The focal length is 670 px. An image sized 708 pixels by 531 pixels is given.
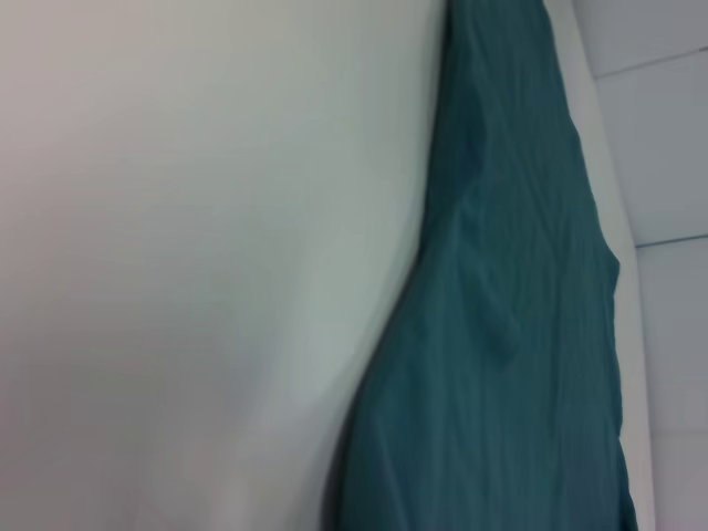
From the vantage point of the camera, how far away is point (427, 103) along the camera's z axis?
33.6 cm

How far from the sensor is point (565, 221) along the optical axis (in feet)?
2.076

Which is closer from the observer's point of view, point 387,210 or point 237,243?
point 237,243

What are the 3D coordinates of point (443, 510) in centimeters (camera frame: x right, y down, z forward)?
(3.8, 9.4, 26.5)

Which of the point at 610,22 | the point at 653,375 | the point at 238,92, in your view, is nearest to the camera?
the point at 238,92

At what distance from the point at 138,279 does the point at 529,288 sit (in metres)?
0.363

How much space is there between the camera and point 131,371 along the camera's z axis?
13.7 centimetres

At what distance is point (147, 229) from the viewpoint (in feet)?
0.485

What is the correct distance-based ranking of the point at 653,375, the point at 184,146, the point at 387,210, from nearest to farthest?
the point at 184,146 < the point at 387,210 < the point at 653,375

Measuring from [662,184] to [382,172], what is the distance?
3.408 ft

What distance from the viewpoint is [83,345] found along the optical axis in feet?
0.420

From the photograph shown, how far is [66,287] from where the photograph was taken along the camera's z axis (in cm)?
12.7

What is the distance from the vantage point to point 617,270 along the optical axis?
845mm

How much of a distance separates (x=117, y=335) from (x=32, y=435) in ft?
0.085

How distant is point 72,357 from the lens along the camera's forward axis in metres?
0.125

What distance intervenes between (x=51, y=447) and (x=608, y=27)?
3.359ft

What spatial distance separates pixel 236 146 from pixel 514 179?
0.332m

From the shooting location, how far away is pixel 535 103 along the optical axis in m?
0.587

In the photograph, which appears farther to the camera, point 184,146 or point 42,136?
point 184,146

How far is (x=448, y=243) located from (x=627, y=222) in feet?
3.339

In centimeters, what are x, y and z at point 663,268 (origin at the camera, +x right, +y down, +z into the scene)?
(57.5, -0.4, 123.6)

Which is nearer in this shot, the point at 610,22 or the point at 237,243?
the point at 237,243

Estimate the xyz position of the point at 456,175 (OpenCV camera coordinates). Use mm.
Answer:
(52, -45, 319)
